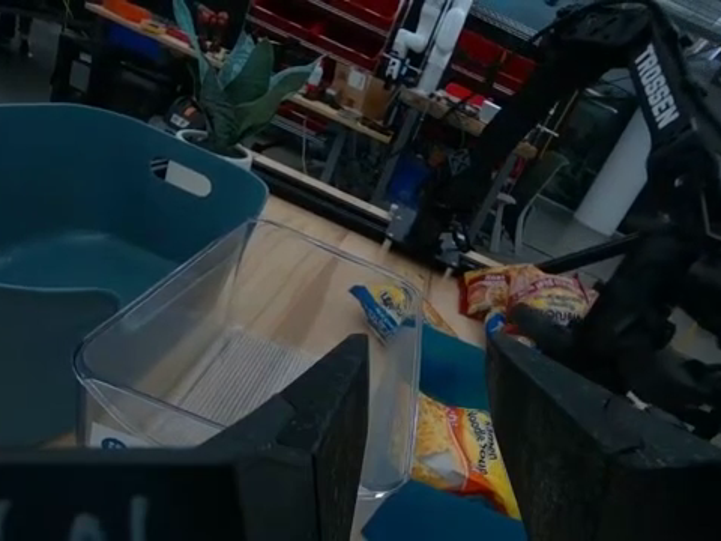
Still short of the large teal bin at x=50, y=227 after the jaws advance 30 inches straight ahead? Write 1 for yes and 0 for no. 0
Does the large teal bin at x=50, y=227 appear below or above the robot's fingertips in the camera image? above
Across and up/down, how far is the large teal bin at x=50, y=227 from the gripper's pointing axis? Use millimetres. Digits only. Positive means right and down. -310, 50
